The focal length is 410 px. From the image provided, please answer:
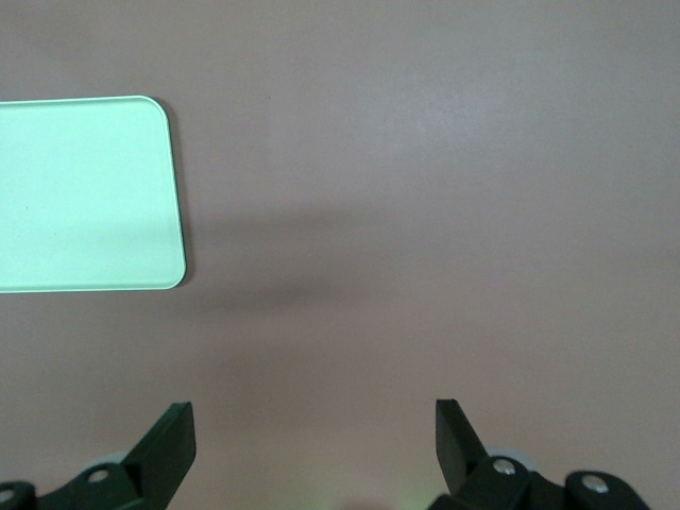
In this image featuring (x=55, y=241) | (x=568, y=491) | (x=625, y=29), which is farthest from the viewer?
(x=55, y=241)

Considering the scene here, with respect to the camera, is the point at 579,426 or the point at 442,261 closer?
the point at 442,261

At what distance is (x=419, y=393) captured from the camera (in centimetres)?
61.9

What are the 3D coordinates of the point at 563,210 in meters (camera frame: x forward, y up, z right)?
(0.547, 0.061, 0.296)

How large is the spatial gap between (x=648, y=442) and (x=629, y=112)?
0.49 m

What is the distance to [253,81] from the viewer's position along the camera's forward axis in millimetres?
531

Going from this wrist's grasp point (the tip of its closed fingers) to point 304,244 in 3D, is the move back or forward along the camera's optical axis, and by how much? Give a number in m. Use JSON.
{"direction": "forward", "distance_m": 0.413}

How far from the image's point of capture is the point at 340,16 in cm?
50.8

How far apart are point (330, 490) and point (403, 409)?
19.0cm

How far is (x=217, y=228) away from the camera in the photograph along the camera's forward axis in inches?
22.78

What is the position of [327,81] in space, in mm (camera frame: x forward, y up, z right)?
(526, 225, -19)

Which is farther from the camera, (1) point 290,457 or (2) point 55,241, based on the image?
(1) point 290,457

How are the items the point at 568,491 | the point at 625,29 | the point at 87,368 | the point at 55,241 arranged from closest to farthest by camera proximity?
1. the point at 568,491
2. the point at 625,29
3. the point at 55,241
4. the point at 87,368

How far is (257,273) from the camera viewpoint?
1.936 ft

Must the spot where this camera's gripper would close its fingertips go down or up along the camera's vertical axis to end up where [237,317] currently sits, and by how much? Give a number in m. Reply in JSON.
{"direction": "down", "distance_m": 0.030}

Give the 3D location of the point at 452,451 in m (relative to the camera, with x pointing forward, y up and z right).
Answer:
(0.126, -0.060, 0.034)

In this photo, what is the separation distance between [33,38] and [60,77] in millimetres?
54

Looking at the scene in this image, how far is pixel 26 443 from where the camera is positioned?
677mm

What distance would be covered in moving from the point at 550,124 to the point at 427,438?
48.4 centimetres

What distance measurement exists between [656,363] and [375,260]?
0.43 metres

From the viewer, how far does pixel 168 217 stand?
576mm

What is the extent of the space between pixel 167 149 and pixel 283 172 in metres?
0.16

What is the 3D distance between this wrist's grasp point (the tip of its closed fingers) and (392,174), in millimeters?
427

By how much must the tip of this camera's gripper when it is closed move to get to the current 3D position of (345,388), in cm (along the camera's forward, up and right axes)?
(46.0, -14.0, 1.6)

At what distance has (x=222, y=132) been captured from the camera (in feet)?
1.80

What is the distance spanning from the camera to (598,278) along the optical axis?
0.56 m

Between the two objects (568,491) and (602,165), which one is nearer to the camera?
(568,491)
